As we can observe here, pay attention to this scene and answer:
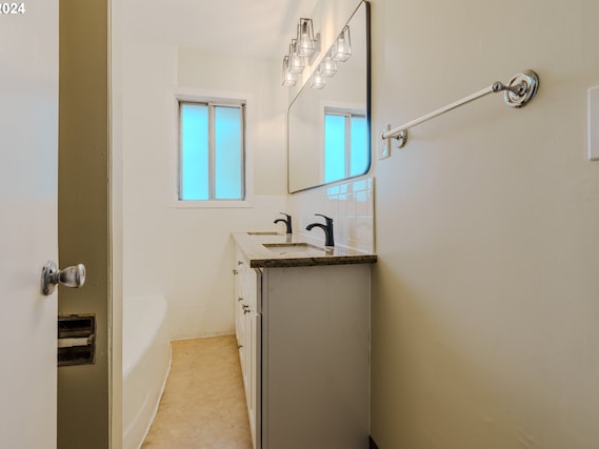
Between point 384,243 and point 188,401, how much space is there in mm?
1543

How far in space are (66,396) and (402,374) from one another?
3.59 ft

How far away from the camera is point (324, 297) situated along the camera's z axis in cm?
144

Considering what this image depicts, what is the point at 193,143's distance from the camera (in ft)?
10.5

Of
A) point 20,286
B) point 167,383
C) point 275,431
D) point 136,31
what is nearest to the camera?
point 20,286

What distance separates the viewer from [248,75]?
3164mm

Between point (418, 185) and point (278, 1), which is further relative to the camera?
point (278, 1)

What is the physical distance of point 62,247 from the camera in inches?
39.6

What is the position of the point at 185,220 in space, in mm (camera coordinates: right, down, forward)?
(-1010, -37, 3048)

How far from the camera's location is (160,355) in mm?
2180

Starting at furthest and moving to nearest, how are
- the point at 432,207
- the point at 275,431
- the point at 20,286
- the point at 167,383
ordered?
the point at 167,383 → the point at 275,431 → the point at 432,207 → the point at 20,286

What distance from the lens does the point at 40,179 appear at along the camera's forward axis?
643mm

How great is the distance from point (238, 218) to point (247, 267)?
57.2 inches

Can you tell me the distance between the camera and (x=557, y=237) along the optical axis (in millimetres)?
673

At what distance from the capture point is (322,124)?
2.17m

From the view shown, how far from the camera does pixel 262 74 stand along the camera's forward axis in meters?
3.19

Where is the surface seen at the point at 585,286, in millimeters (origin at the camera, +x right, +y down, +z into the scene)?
(551, 120, 624)

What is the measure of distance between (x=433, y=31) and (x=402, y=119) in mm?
297

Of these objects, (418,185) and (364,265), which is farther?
(364,265)

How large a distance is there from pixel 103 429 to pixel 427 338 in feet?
3.39

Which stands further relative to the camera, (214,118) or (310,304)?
(214,118)

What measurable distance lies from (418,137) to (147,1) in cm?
225

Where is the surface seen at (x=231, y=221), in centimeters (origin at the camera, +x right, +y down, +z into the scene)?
(-63, -3, 314)
